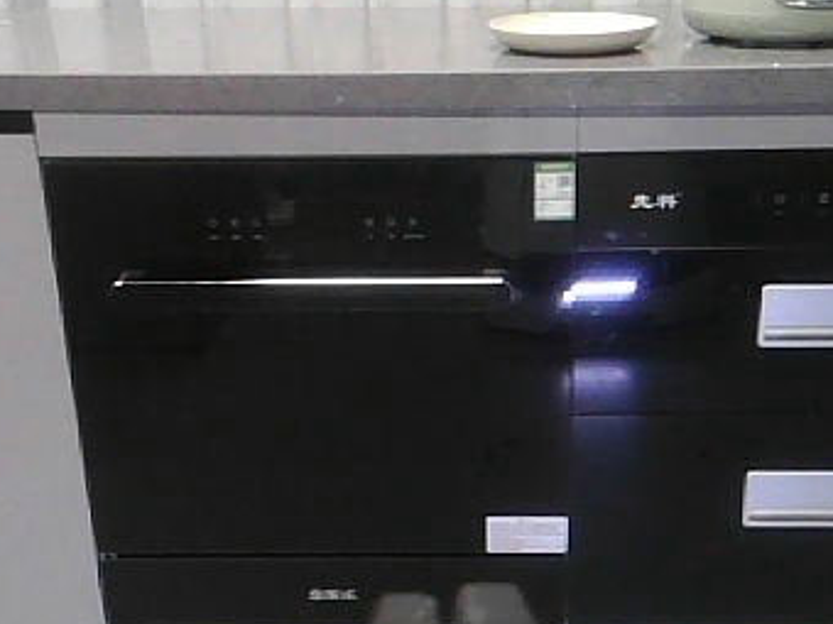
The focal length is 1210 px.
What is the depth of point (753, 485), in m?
1.45
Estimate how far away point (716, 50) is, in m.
1.36
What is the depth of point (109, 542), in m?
1.49
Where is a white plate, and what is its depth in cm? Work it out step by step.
Position in the image: (603, 37)
Edge pixels: (496, 34), (650, 34)
Span in the image = 650 - 496 = 154 px
Physical span ≈ 17.0 cm
Depth = focal length * physical span / span in the image = 1210 * 17.0 / 154 = 133.6 cm
